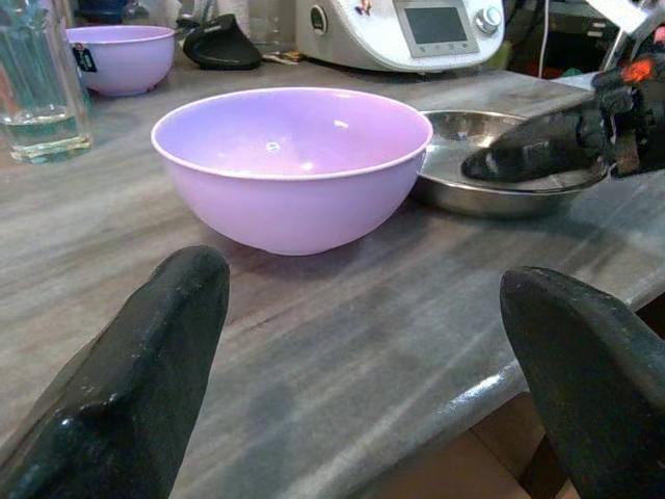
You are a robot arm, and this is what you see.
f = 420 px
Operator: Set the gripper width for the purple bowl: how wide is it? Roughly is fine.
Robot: 11 cm
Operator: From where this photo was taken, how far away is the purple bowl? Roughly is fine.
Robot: 27 cm
